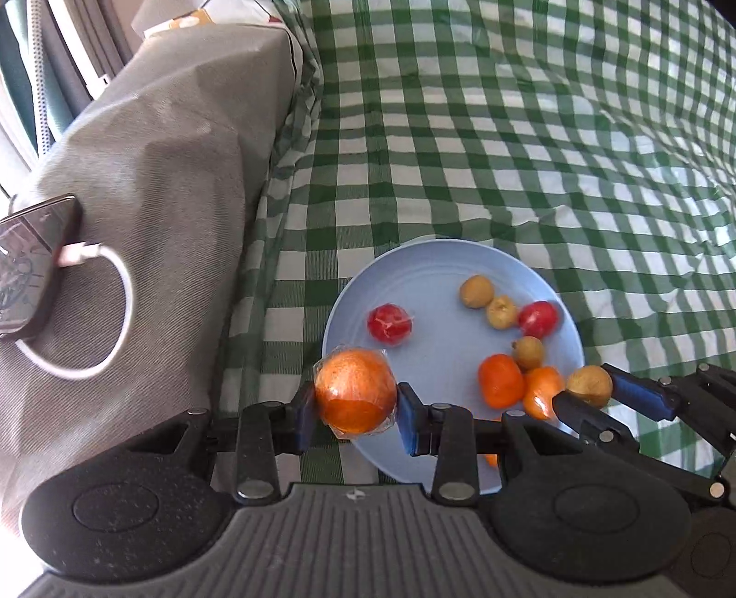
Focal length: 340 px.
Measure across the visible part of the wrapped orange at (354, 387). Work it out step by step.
Physical size ~ 3.6 cm
Edges: (346, 348), (365, 433)
Apparent size = sqrt((365 - 346)**2 + (433 - 348)**2) = 87 px
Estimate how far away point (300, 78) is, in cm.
37.2
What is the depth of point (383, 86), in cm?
42.8
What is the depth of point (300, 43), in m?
0.359
